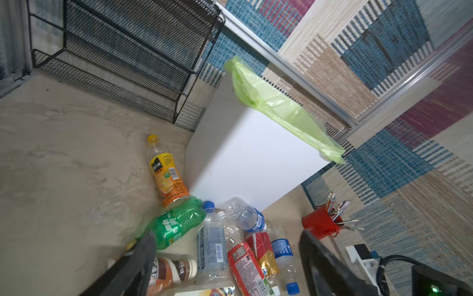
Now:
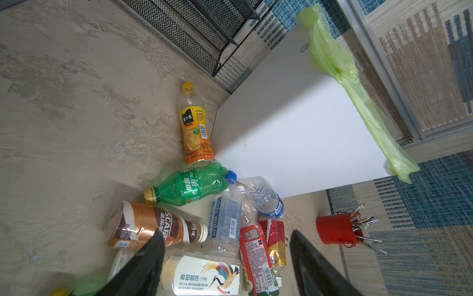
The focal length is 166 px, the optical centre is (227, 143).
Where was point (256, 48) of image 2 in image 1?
[206, 91]
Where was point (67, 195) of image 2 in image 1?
[49, 274]
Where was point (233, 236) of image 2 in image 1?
[221, 260]
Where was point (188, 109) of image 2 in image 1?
[156, 158]
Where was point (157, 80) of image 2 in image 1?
[123, 141]
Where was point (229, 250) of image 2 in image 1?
[219, 275]
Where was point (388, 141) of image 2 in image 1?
[312, 138]
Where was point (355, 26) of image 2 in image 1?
[272, 60]
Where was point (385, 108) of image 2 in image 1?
[321, 109]
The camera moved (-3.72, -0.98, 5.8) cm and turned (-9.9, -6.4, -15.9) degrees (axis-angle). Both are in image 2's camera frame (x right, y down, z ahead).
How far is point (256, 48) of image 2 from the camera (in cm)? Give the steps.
Match in image 1: (206, 91)
Lens distortion: small, but non-square pixels can throw off triangulation
Depth ≈ 51.7 cm
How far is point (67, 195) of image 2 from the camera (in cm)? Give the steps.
Match in image 1: (49, 274)
Lens distortion: small, but non-square pixels can throw off triangulation
Depth ≈ 24.1 cm
